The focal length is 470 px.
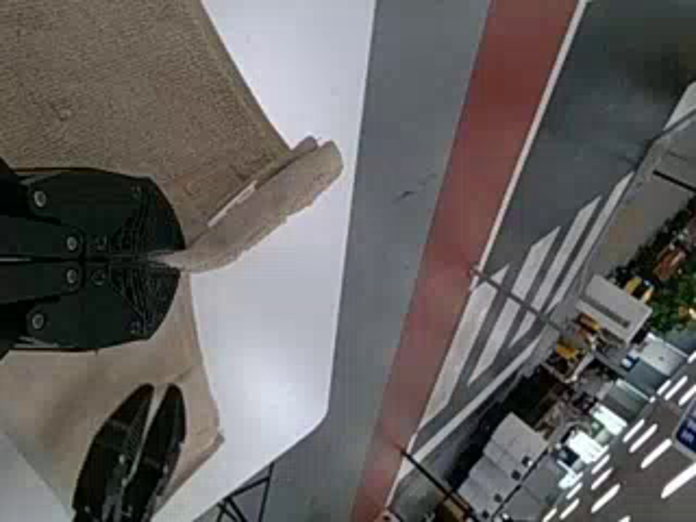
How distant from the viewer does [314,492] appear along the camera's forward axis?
3949 millimetres

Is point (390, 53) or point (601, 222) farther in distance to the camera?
point (601, 222)

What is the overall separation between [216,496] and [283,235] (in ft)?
1.605

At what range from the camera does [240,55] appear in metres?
0.358

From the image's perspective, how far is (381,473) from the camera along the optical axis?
5.314 m

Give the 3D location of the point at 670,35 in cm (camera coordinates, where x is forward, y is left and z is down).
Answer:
(392.2, -268.6, -187.5)

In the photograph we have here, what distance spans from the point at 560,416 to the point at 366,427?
266.07 inches

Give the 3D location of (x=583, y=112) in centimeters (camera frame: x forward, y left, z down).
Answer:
(344.5, -172.1, -108.9)

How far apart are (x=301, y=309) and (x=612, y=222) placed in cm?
686.0

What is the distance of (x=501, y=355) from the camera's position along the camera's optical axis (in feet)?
20.556

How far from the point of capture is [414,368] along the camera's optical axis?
399.6cm

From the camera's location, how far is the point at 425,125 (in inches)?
81.65

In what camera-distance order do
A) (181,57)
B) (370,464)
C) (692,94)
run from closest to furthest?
1. (181,57)
2. (370,464)
3. (692,94)

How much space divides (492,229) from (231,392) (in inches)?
122.53

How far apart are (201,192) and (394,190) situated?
6.144 ft

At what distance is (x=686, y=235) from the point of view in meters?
10.807

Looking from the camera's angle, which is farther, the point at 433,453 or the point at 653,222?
the point at 653,222

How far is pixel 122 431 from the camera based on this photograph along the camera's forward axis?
35.4 cm

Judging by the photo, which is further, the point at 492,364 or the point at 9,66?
the point at 492,364

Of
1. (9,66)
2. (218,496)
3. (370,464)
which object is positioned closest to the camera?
(9,66)

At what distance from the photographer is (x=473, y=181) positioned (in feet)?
9.048

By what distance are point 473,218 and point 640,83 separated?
2.357 m

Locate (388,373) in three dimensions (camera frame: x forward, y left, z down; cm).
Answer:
(356.1, -30.1, 84.4)
